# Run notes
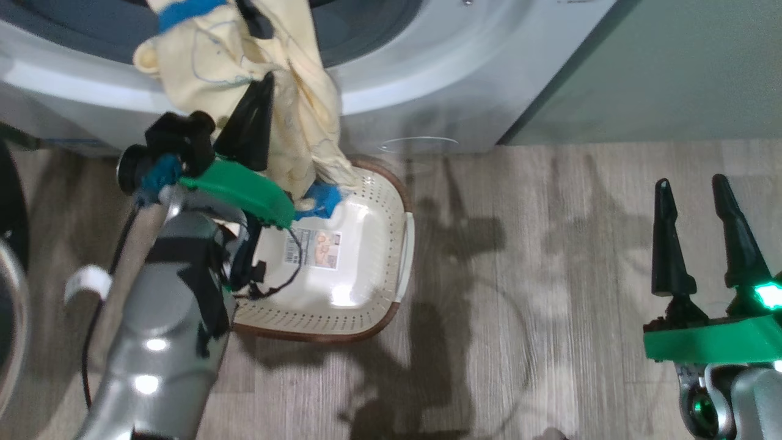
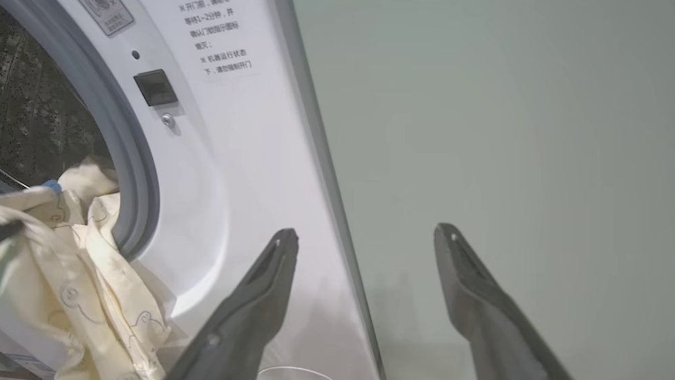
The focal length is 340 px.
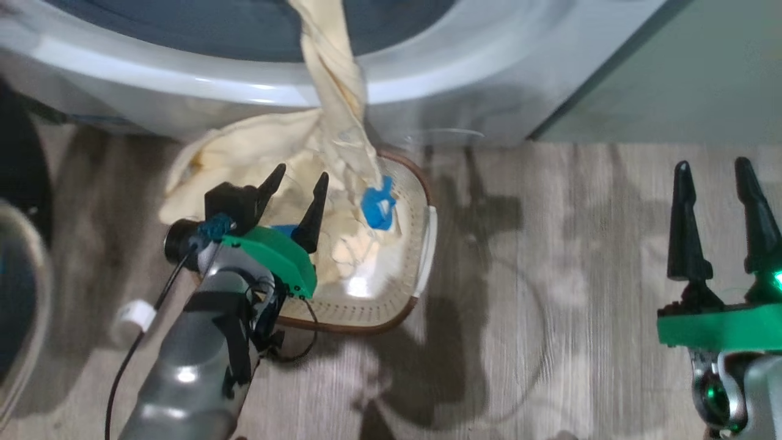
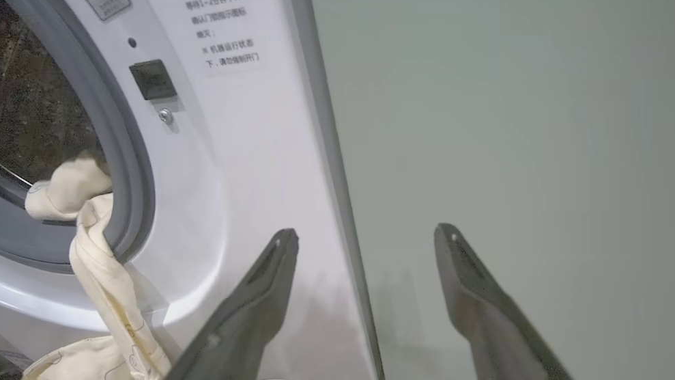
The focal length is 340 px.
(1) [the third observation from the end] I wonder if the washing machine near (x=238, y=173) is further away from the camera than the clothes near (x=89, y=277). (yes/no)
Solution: no
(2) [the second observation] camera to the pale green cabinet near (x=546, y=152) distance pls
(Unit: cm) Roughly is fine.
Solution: It's about 20 cm away.
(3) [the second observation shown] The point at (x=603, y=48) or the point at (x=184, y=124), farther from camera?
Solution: the point at (x=184, y=124)
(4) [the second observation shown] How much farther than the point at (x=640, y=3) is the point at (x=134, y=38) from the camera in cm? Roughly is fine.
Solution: Close to 7 cm.
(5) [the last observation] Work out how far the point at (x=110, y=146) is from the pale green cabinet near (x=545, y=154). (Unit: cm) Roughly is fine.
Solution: Estimated: 29 cm.
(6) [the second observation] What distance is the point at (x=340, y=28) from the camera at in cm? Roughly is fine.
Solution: Its depth is about 18 cm.
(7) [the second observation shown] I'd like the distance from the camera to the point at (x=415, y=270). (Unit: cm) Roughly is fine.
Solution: It's about 28 cm away.
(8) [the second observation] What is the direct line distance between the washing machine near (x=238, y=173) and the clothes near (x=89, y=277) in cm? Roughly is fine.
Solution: It comes to 22 cm.
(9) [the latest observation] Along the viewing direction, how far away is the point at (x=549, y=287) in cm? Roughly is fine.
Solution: About 23 cm.
